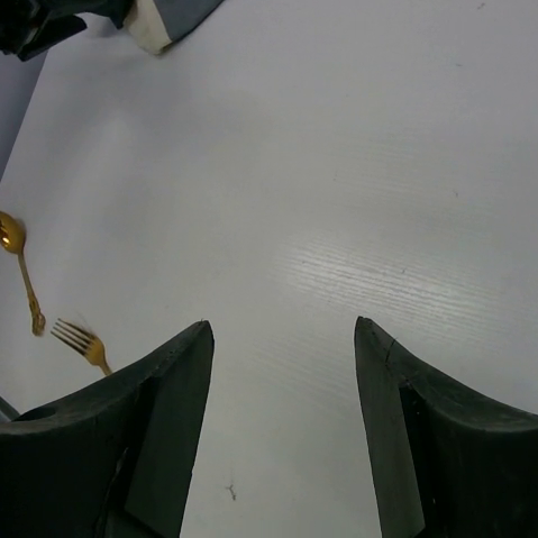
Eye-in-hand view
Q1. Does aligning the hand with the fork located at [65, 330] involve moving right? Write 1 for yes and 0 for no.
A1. 0

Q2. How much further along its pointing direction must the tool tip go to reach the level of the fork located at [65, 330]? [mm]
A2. about 188 millimetres

